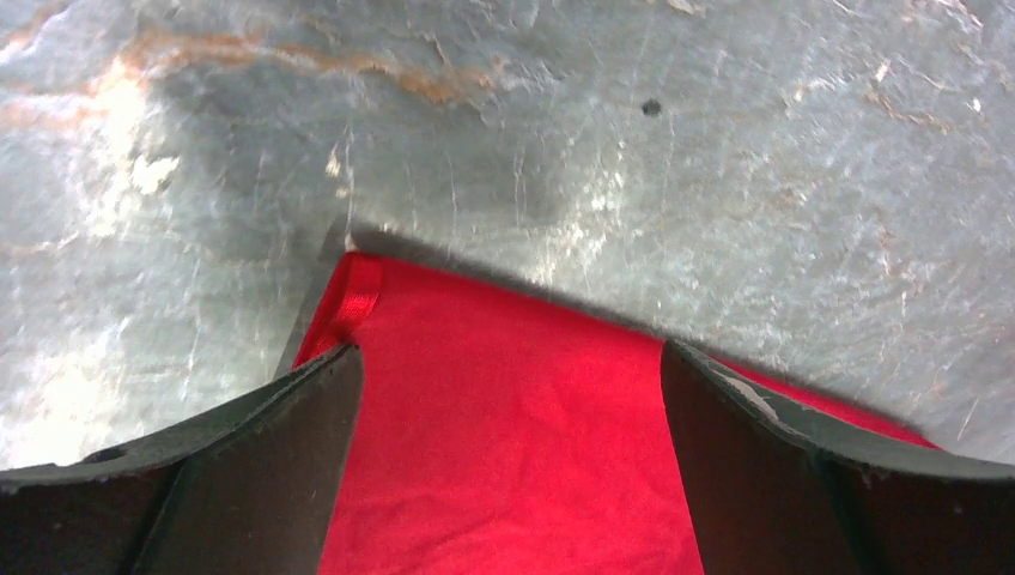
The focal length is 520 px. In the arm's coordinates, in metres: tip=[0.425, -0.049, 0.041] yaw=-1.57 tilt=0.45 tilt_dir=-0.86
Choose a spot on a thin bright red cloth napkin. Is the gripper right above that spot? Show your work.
Thin bright red cloth napkin: at (512, 478)
Going straight down, the gripper lands at: (484, 310)
Gap right in the picture ≈ 0.010 m
Gap up in the picture ≈ -0.096 m
Picture right, in the arm's axes = (cos(yaw), sin(yaw)) = (cos(-1.57), sin(-1.57)) = (0.001, -1.000)
Picture up, in the arm's axes = (-sin(yaw), cos(yaw)) = (1.000, 0.001)
Move = gap right × picture right + gap up × picture up = 0.010 × (0.001, -1.000) + (-0.096) × (1.000, 0.001) = (-0.096, -0.010) m
New position = tip + move = (0.425, -0.049) + (-0.096, -0.010) = (0.329, -0.059) m
Length of the move = √((-0.096)² + (-0.010)²) = 0.097 m
Lined up (within 0.02 m)? 0.097 ≥ 0.02, so no
